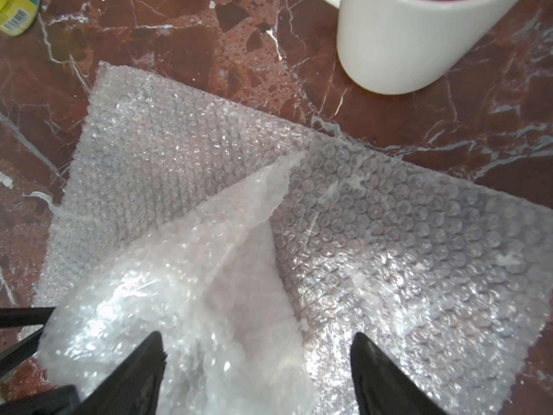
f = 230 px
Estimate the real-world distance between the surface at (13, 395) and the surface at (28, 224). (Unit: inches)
7.4 in
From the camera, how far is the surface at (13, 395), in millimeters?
240 mm
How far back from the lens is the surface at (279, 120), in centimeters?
19.3 cm
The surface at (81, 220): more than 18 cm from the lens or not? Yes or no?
yes
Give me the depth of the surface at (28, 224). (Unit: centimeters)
23.7 cm
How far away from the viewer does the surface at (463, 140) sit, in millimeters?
173 mm
